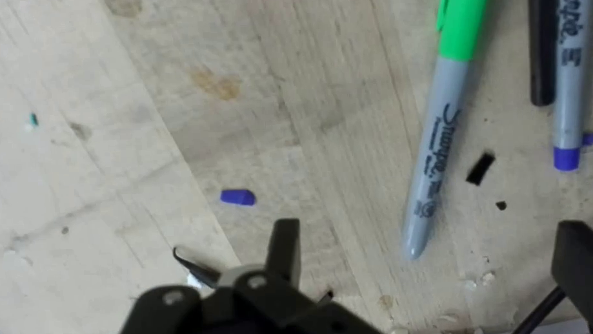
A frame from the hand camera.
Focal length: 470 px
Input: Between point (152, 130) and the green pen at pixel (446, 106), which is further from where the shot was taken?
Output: point (152, 130)
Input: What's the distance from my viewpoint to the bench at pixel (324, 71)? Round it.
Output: 17 cm
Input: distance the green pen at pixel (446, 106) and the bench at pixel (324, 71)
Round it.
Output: 4 cm
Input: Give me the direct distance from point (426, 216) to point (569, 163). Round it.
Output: 6 cm
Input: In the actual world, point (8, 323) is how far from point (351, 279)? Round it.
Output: 17 cm
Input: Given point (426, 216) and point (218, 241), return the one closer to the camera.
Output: point (426, 216)
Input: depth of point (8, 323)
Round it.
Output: 25 cm
